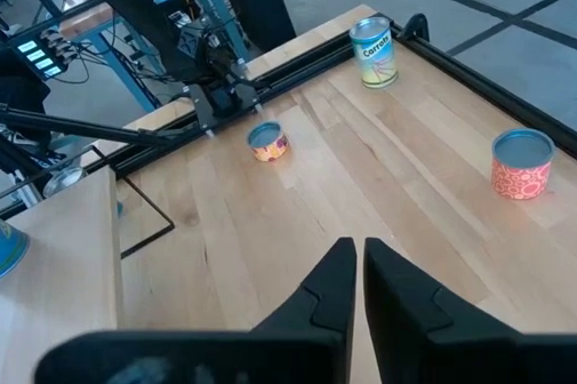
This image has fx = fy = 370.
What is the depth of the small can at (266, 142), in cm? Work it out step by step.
Actual size ≈ 5.7 cm
Edge pixels: (253, 150), (283, 133)
Apparent size = √((283 − 253)² + (150 − 133)²) = 34 px
Depth = focal length × actual size ÷ apparent size = 370 × 5.7 ÷ 34 = 62.0 cm
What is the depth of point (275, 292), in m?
0.458
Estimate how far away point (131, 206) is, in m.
0.655
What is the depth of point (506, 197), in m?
0.448
